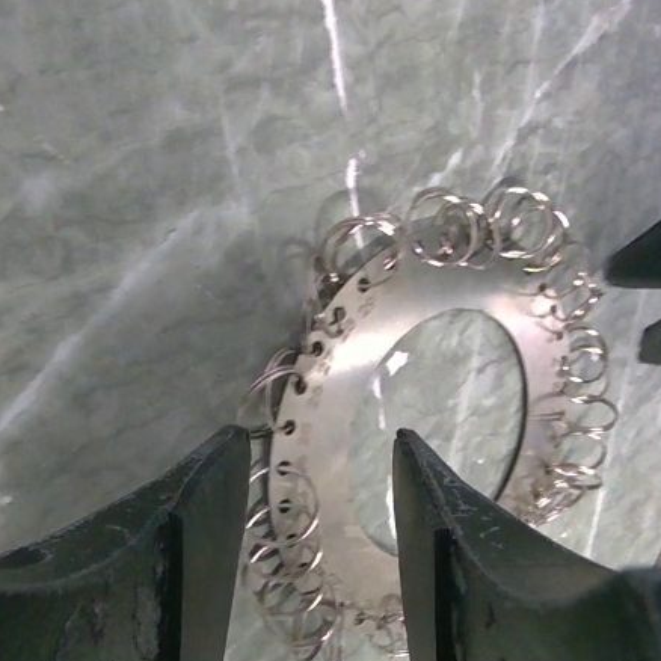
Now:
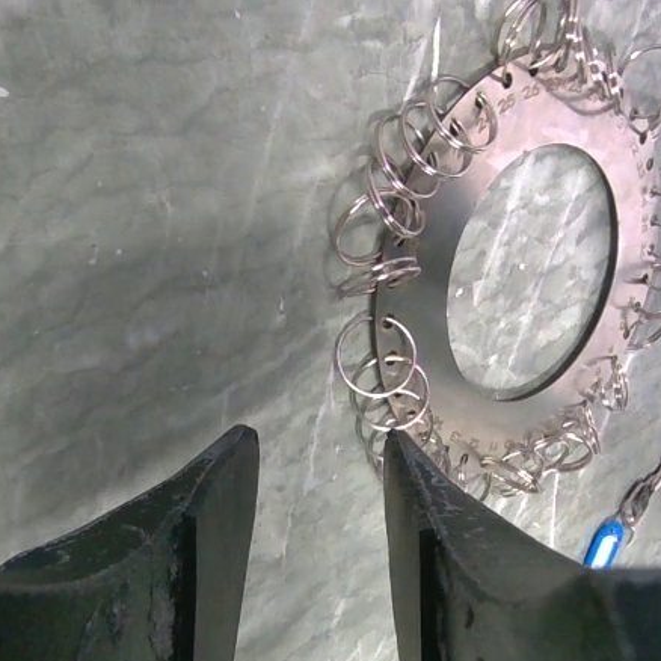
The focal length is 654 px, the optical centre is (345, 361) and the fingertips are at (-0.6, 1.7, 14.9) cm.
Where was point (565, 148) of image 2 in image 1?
[479, 315]
